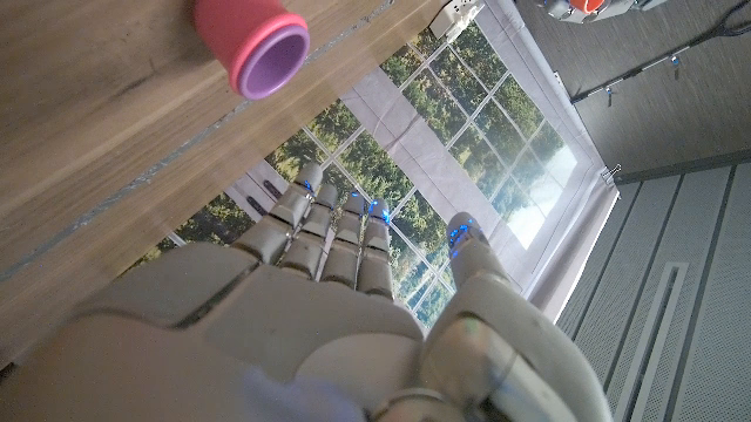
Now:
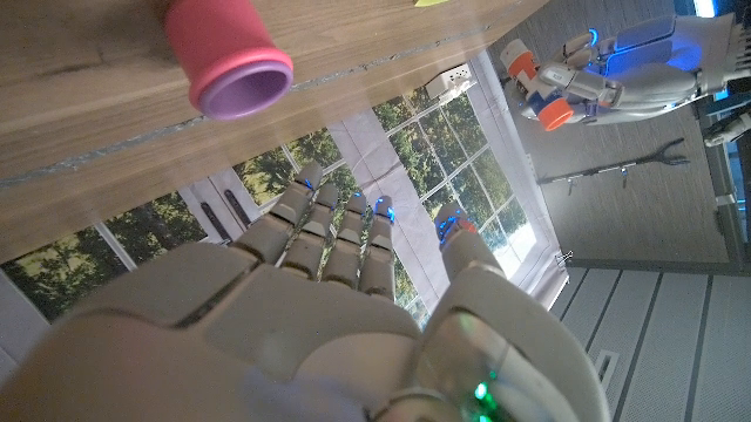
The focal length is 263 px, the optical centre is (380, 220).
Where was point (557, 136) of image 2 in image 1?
[587, 41]
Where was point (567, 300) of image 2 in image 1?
[621, 219]
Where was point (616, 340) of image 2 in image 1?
[684, 249]
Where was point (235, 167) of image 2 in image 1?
[266, 157]
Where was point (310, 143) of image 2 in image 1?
[328, 118]
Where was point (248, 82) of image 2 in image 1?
[273, 54]
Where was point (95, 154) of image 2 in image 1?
[160, 165]
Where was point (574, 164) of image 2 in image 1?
[611, 69]
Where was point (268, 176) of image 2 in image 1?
[297, 159]
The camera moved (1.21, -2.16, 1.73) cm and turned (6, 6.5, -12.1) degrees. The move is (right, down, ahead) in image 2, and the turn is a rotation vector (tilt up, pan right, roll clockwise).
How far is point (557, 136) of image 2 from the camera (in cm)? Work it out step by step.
Match in image 1: (587, 41)
Lens distortion: small, but non-square pixels can throw off triangulation
Depth by eye ≈ 157.1 cm
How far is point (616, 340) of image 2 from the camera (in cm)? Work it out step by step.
Match in image 1: (684, 249)
Lens distortion: small, but non-square pixels can throw off triangulation
Depth by eye ≈ 136.8 cm
